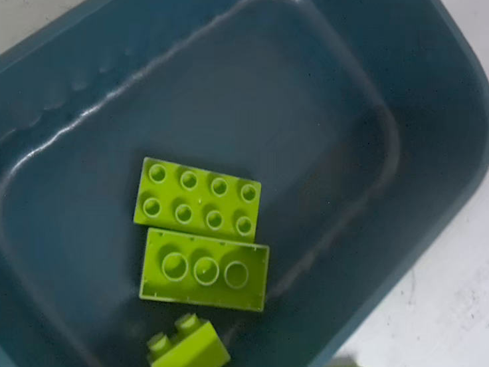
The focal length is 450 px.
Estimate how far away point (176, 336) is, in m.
0.205
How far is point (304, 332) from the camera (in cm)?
20.0
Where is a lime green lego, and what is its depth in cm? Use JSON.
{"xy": [193, 201], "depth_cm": 22.8}
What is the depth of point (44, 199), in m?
0.219
